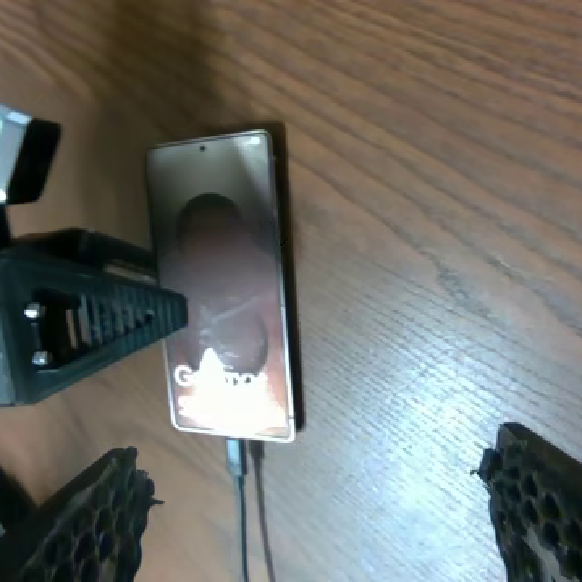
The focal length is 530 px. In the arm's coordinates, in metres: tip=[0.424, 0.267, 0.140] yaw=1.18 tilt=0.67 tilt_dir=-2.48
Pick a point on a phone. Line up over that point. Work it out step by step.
Phone: pixel (214, 201)
Where the gripper would land: (501, 340)
Gap right in the image ≈ -0.142 m
Gap up in the image ≈ 0.058 m
Image right, in the arm's axes = (cos(yaw), sin(yaw)) = (cos(1.18), sin(1.18)) = (0.381, 0.925)
Image up, in the arm's axes = (-sin(yaw), cos(yaw)) = (-0.925, 0.381)
Move = gap right × image right + gap up × image up = -0.142 × (0.381, 0.925) + 0.058 × (-0.925, 0.381) = (-0.108, -0.109) m
New position = tip + move = (0.424, 0.267) + (-0.108, -0.109) = (0.316, 0.158) m
Distance to move = √((-0.108)² + (-0.109)²) = 0.153 m
Lined up already (within 0.02 m)? 0.153 ≥ 0.02, so no
